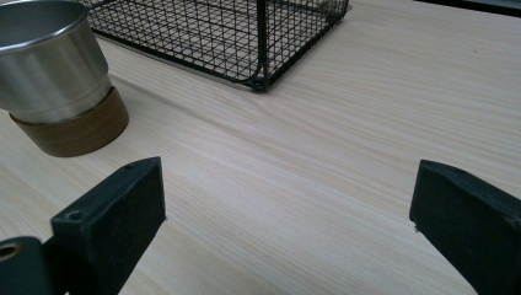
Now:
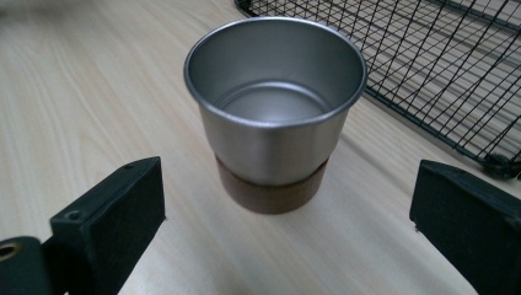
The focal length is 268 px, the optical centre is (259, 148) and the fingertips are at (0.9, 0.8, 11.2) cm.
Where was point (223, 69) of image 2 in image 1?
out of view
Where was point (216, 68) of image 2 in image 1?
out of view
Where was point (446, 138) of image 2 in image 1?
[220, 73]
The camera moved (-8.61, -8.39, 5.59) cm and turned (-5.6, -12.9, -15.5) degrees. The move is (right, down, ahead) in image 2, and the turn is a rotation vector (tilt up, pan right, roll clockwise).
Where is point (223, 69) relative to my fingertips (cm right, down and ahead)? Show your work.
Match in image 1: out of view, so can't triangulate
Estimated depth ≈ 14.5 cm
Right of the camera = (x - centre x) · depth / focal length = (223 - 259) · 14.5 / 268 = -1.9 cm
Down from the camera = (y - centre y) · depth / focal length = (69 - 148) · 14.5 / 268 = -4.3 cm
Offset = (right, down, depth) - fingertips = (-1.9, -4.3, 14.5) - (0.9, 0.8, 11.2) = (-2.8, -5.1, 3.3) cm
Between the fingers? no
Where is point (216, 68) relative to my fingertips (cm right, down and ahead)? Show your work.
Match in image 1: out of view, so can't triangulate
Estimated depth ≈ 14.1 cm
Right of the camera = (x - centre x) · depth / focal length = (216 - 259) · 14.1 / 268 = -2.3 cm
Down from the camera = (y - centre y) · depth / focal length = (68 - 148) · 14.1 / 268 = -4.2 cm
Offset = (right, down, depth) - fingertips = (-2.3, -4.2, 14.1) - (0.9, 0.8, 11.2) = (-3.2, -5.0, 2.9) cm
Between the fingers? no
